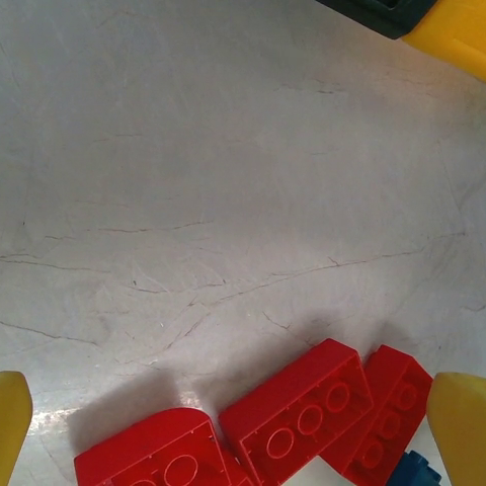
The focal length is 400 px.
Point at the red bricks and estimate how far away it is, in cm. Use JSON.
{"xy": [308, 410], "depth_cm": 16.8}
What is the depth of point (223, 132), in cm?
15.8
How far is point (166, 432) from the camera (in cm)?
14.0
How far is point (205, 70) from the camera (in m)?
0.152
